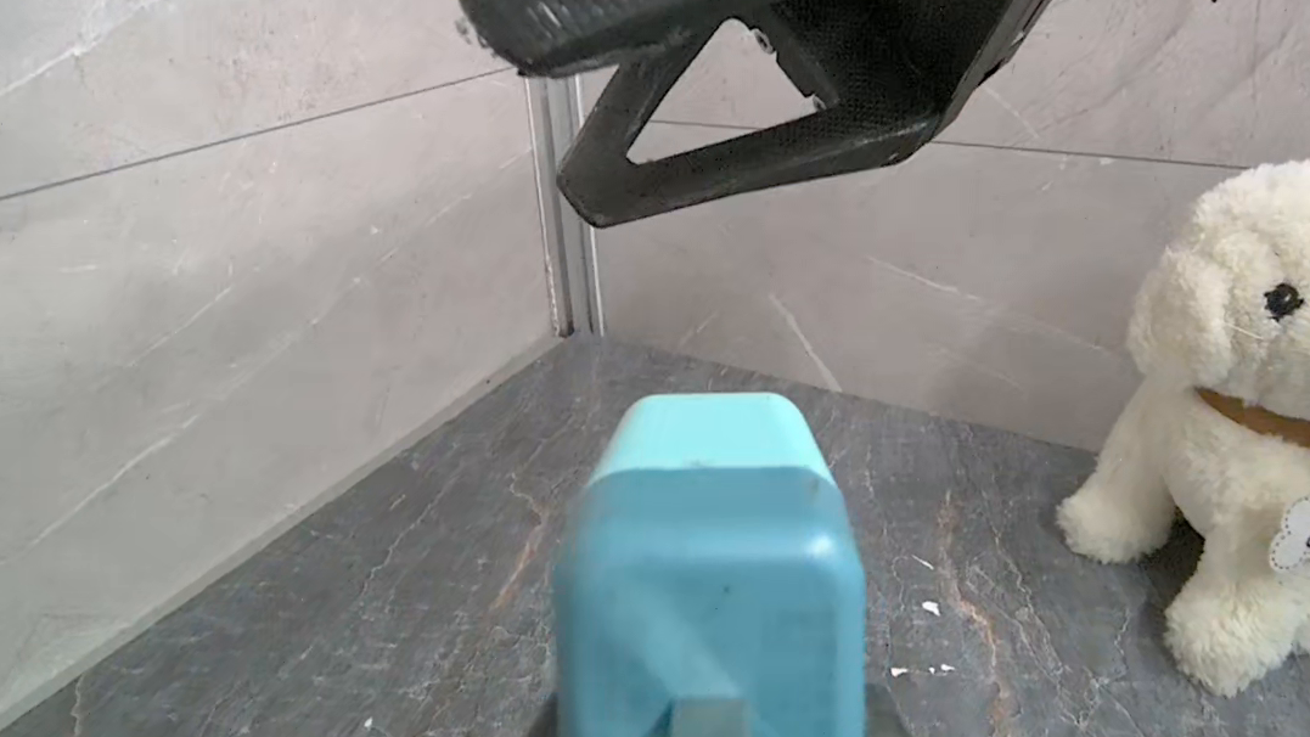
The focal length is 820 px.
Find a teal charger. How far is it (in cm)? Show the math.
Position in the image: (709, 583)
Edges: (558, 716), (862, 716)
Size in the image = 862 - 558 = 304 px
Actual size ≈ 2.6 cm
Depth = focal length × actual size / size in the image = 820 × 2.6 / 304 = 7.0 cm
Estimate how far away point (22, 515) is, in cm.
42.2
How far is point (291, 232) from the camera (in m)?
0.536
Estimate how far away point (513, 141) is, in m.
0.710
